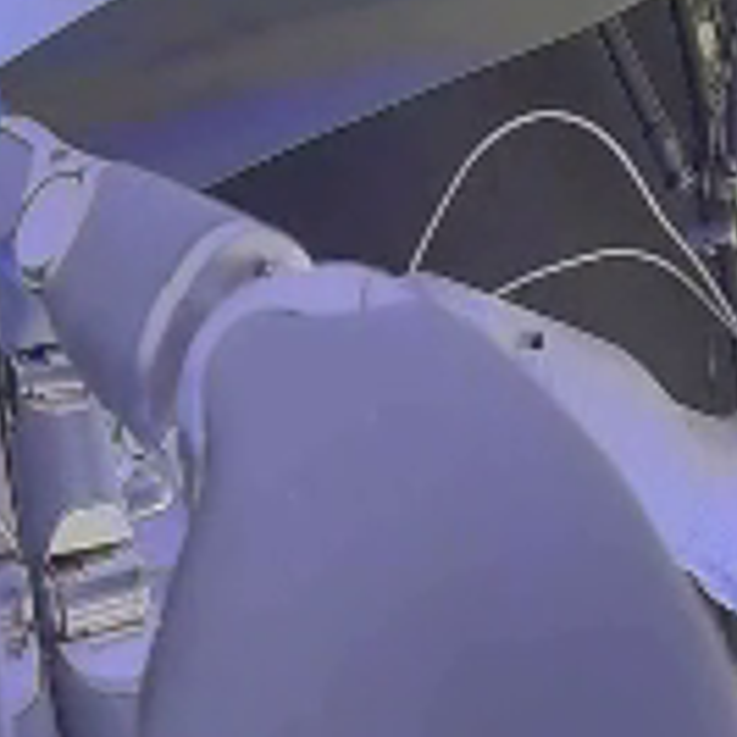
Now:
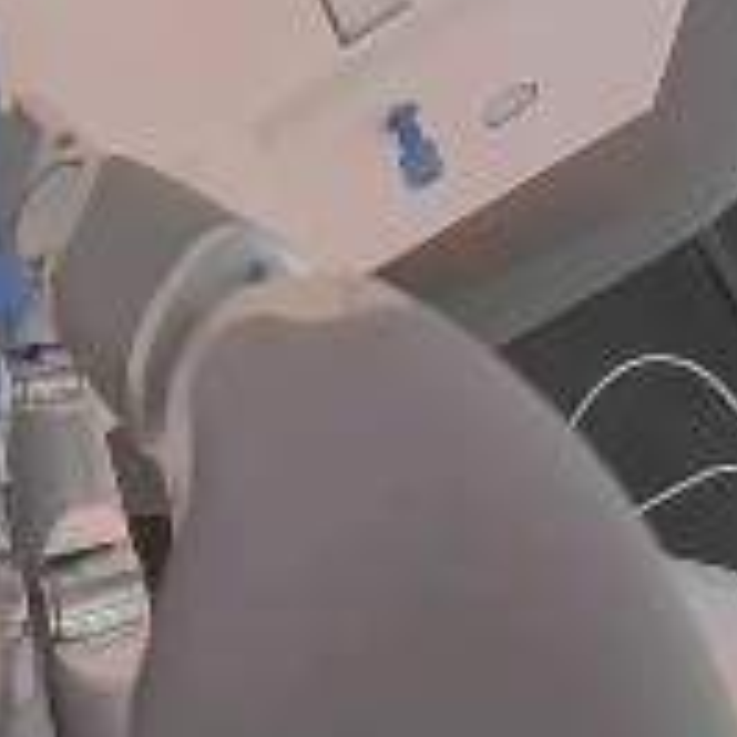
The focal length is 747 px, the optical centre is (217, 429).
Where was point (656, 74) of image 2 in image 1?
out of view
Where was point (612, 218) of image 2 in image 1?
out of view
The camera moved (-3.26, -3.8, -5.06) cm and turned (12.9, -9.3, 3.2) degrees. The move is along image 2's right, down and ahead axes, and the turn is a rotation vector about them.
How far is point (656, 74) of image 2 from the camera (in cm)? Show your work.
Same point in image 1: out of view, so can't triangulate
Estimated depth ≈ 29.1 cm
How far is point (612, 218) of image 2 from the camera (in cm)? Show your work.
Same point in image 1: out of view, so can't triangulate
Estimated depth ≈ 47.9 cm
